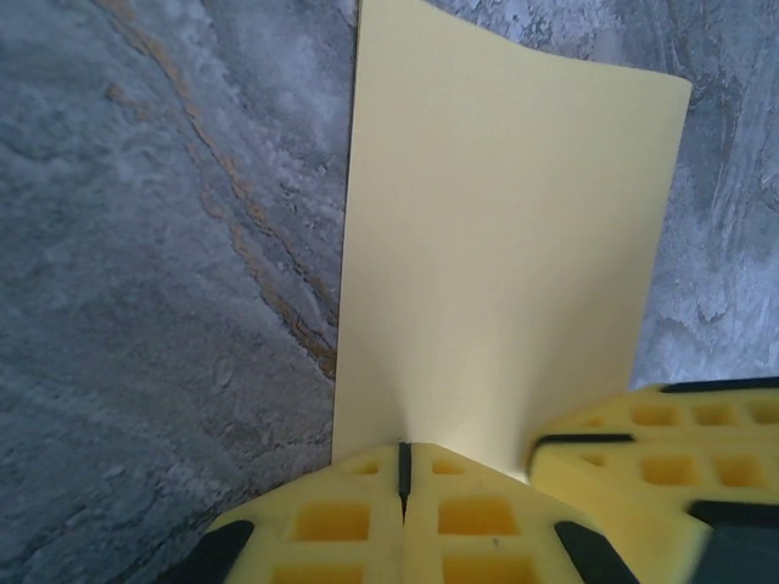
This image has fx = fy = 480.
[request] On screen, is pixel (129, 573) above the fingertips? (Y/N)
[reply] N
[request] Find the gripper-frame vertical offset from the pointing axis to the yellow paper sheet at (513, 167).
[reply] Up by 2.1 inches
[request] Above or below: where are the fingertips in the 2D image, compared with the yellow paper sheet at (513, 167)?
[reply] Below
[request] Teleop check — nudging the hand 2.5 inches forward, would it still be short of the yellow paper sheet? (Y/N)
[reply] N
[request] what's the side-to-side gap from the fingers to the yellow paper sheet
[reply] Right by 0.9 inches
